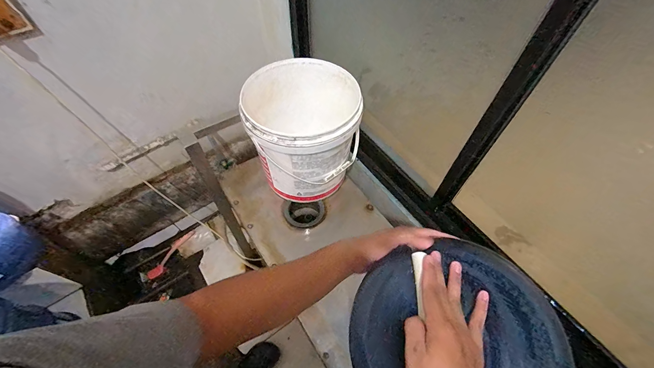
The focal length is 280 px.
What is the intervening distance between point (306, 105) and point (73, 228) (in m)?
1.10

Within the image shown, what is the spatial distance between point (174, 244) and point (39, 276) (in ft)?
1.86

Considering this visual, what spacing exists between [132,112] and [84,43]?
0.969ft

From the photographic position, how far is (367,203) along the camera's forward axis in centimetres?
88.9

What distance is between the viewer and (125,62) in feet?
3.39

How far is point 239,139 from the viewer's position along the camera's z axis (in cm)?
136.8

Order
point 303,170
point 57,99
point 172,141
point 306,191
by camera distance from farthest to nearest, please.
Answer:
1. point 172,141
2. point 57,99
3. point 306,191
4. point 303,170

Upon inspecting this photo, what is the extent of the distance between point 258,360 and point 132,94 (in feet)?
3.98

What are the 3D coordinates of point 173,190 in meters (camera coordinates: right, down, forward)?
(-0.729, 0.030, 1.350)

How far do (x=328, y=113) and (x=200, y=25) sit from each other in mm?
640

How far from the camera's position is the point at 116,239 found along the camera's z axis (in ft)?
4.38

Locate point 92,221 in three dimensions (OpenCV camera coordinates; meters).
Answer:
(-0.989, 0.156, 1.200)

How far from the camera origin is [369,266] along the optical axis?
0.42 m

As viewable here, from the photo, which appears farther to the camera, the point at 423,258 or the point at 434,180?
the point at 434,180

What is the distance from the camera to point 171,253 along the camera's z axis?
5.140 ft

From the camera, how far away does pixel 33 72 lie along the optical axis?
2.718ft

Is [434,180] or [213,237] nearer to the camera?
[434,180]

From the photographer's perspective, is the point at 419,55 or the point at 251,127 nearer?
the point at 419,55

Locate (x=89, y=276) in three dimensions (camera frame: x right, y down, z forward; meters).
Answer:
(-1.123, 0.434, 1.343)

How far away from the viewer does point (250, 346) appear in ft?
4.06

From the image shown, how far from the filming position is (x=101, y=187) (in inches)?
45.11

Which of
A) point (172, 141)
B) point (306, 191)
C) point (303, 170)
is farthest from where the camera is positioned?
point (172, 141)

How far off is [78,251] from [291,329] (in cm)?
99.2
